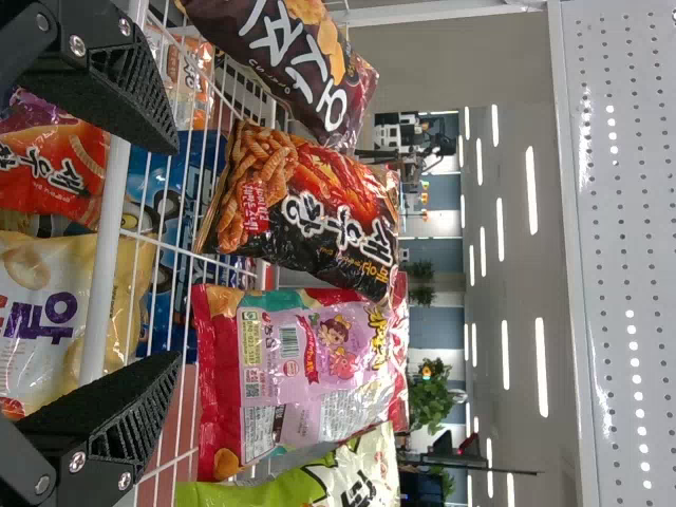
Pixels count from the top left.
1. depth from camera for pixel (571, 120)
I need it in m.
0.444 m.
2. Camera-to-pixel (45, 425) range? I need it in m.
0.096 m or so.
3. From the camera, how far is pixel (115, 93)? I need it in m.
0.110 m.
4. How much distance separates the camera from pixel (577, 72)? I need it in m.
Roughly 0.452 m from the viewpoint.
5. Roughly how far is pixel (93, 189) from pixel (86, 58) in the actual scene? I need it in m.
Around 0.360 m, point to point.
